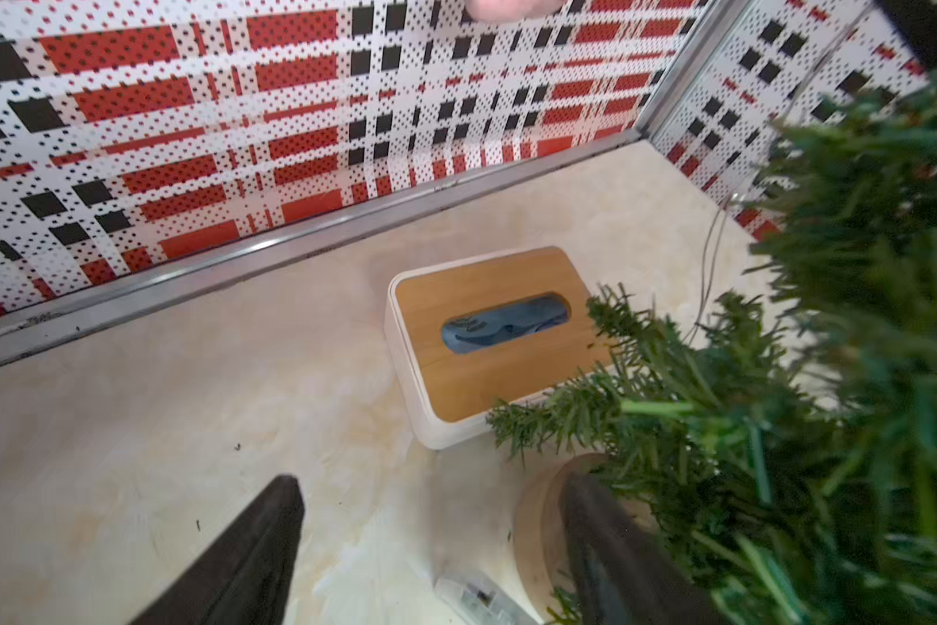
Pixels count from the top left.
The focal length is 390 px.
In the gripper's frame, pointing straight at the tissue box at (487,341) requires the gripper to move down.
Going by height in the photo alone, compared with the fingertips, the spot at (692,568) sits lower.
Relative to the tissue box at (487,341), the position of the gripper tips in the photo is lower.
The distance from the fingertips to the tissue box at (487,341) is 0.212 m.
